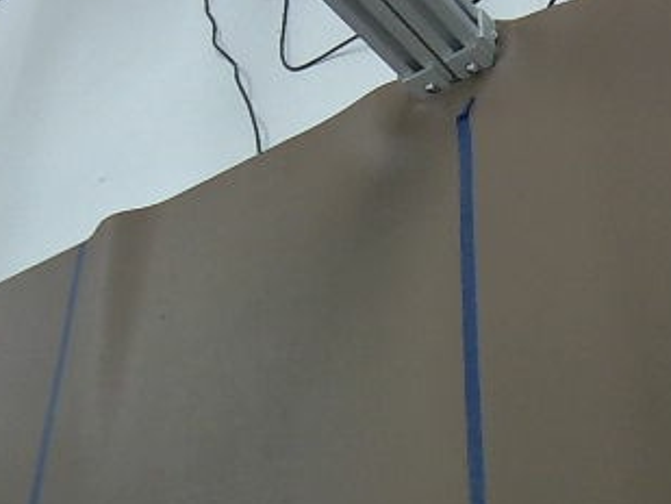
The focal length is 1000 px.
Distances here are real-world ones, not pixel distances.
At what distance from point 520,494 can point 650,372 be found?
0.299 ft

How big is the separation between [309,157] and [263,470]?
0.783 ft

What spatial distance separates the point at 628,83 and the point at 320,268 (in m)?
0.236

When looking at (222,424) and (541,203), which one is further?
(222,424)

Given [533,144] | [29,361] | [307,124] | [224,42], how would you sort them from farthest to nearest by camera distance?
[224,42] > [307,124] > [29,361] > [533,144]

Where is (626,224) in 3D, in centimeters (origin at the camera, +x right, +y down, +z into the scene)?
(15.7, -1.5, 53.3)

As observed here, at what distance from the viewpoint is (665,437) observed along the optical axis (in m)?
0.459

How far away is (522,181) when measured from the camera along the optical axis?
0.599 meters

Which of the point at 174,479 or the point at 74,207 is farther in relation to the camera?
the point at 74,207

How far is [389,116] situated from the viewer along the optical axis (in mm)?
708

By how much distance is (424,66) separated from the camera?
66.1 centimetres

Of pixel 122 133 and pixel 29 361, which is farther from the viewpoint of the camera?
pixel 122 133

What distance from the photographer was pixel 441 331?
58.6 centimetres

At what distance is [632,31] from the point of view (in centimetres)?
59.5

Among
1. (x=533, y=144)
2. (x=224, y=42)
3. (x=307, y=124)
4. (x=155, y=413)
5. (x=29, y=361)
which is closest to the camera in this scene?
(x=533, y=144)

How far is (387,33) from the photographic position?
2.097ft

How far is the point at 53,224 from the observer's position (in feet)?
3.919

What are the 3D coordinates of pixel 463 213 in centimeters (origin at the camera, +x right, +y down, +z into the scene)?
(7.9, -2.4, 61.8)

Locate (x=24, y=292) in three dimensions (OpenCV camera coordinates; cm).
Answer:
(-27.4, 3.8, 93.8)

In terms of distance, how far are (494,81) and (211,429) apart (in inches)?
11.66

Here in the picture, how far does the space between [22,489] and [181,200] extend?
256mm

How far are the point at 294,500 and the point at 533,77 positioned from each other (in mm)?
301

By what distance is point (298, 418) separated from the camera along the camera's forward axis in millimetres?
632
